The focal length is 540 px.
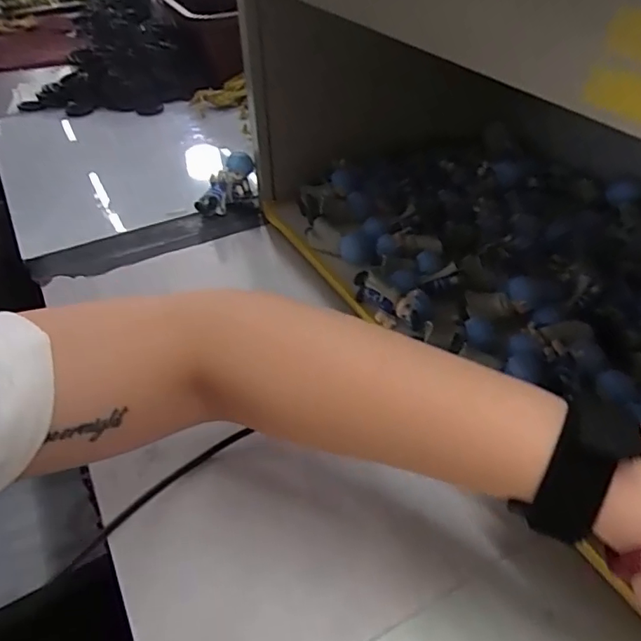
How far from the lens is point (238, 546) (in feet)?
1.037

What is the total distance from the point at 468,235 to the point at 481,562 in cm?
28.2

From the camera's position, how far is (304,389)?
0.242m

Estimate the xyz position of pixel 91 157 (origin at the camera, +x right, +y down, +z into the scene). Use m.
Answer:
(-0.346, -0.246, 0.819)

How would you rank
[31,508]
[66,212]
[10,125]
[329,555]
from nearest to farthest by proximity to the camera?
[329,555]
[31,508]
[10,125]
[66,212]

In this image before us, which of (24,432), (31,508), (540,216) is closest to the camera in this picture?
(24,432)

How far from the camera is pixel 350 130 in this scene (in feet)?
1.643

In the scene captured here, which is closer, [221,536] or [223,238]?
[221,536]

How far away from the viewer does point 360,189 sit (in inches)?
20.55

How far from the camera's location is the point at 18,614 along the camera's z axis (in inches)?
21.53

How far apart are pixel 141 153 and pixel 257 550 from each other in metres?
0.666

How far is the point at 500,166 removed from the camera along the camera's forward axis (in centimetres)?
52.4

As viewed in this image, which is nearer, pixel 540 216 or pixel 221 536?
pixel 221 536

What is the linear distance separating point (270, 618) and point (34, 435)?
0.515ft

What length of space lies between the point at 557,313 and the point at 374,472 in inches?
7.39

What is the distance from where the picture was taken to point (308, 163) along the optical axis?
0.559m

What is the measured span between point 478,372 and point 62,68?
925mm

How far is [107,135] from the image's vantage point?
0.781 metres

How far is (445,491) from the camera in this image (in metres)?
0.324

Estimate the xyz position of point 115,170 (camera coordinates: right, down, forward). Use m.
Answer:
(-0.317, -0.231, 0.837)

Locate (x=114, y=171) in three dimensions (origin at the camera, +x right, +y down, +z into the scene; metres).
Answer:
(-0.319, -0.231, 0.839)

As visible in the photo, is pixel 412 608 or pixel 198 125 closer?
pixel 412 608

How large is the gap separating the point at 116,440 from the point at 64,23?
108.8 cm
